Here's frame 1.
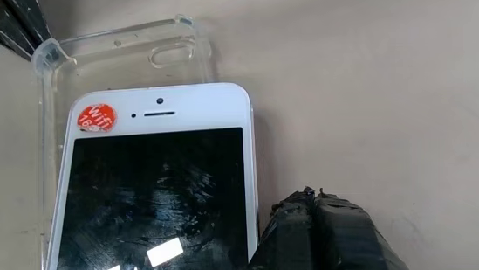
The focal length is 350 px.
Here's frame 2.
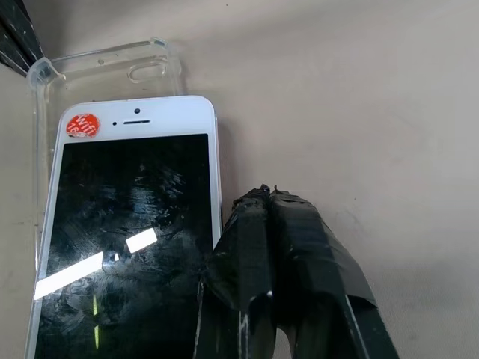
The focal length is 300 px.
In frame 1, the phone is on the left.
